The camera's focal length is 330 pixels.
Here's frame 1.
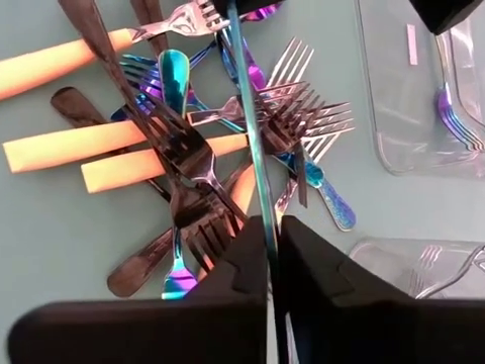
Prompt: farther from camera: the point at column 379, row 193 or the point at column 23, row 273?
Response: The point at column 379, row 193 is the more distant one.

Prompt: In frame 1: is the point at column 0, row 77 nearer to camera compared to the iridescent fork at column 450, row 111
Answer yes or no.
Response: Yes

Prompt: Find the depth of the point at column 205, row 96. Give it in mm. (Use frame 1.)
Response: I'd estimate 239 mm.

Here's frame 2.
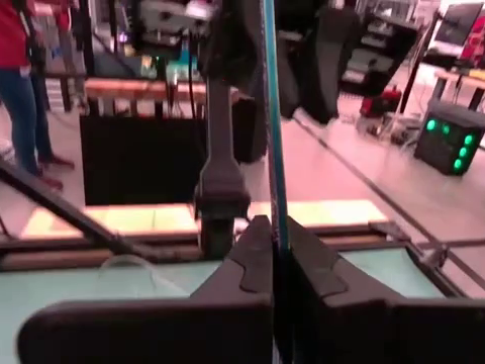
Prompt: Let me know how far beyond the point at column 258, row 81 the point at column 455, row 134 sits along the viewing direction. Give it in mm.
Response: Estimated 2715 mm.

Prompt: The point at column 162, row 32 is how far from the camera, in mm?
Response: Approximately 205 mm.

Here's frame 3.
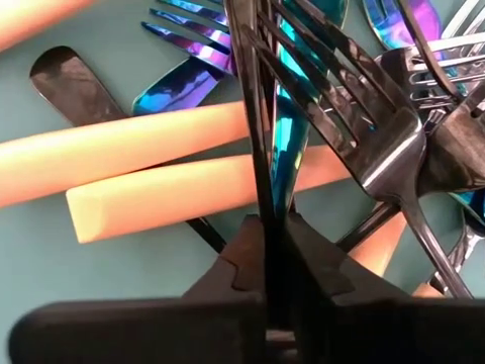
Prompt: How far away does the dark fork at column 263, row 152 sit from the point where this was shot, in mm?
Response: The dark fork at column 263, row 152 sits about 97 mm away.

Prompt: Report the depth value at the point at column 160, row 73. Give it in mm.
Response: That's 113 mm.

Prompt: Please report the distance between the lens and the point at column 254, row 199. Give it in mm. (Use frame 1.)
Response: It's roughly 248 mm from the lens.

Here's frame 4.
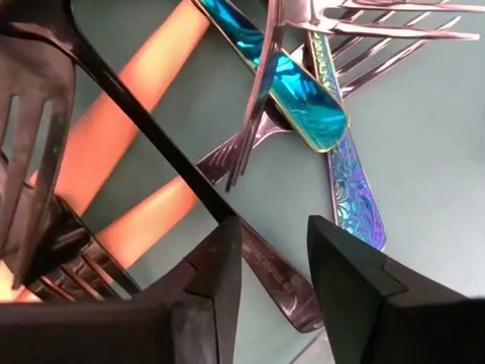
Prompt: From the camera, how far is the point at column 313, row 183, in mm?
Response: Around 121 mm.

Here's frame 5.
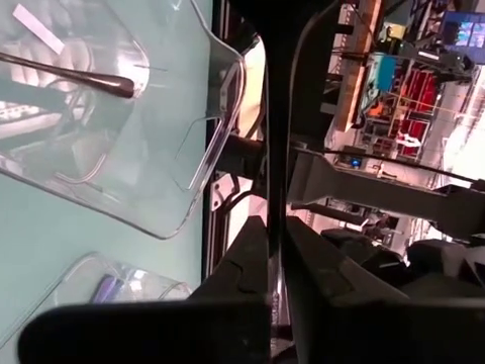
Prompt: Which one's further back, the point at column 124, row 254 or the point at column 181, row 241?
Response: Probably the point at column 181, row 241.

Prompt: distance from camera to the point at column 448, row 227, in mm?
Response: Around 418 mm.

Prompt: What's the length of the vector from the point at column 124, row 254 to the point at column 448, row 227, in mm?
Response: Straight line: 401 mm.

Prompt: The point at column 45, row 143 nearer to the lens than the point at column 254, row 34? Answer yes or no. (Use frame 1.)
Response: Yes

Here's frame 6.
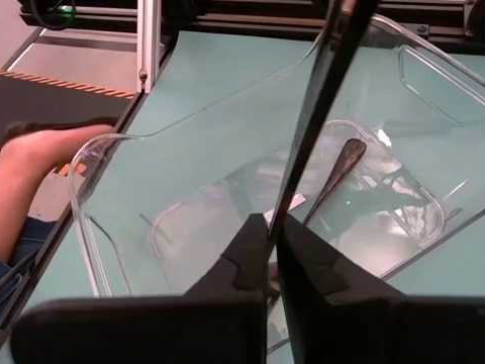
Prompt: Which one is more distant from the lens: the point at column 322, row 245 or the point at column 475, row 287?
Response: It's the point at column 475, row 287.

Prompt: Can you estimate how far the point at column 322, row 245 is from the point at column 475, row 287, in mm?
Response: Around 218 mm, point to point.

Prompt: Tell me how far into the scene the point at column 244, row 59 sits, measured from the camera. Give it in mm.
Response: That's 394 mm.

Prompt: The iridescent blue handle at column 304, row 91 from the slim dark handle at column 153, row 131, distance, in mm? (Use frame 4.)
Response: My estimate is 47 mm.

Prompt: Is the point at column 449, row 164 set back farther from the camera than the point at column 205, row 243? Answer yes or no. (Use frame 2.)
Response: Yes

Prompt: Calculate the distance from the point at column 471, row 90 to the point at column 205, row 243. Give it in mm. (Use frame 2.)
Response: 3781 mm or so.

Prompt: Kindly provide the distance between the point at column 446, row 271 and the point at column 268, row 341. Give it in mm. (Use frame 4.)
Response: 82 mm

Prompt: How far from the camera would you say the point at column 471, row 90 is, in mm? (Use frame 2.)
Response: Approximately 3318 mm.

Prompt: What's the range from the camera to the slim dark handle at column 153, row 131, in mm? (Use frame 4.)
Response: Somewhere near 96 mm.

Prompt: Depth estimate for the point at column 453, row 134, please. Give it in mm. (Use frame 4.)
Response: It's roughly 126 mm from the lens.

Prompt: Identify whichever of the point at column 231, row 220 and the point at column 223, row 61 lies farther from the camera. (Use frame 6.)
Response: The point at column 223, row 61 is the farther one.

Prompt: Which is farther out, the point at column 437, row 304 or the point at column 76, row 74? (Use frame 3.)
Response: I'd go with the point at column 76, row 74.

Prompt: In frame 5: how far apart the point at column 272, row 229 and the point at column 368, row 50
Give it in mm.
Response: Straight line: 1510 mm.

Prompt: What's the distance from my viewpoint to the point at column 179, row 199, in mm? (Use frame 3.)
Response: It's about 99 mm away.

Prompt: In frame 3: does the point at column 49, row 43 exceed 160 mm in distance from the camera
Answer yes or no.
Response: No

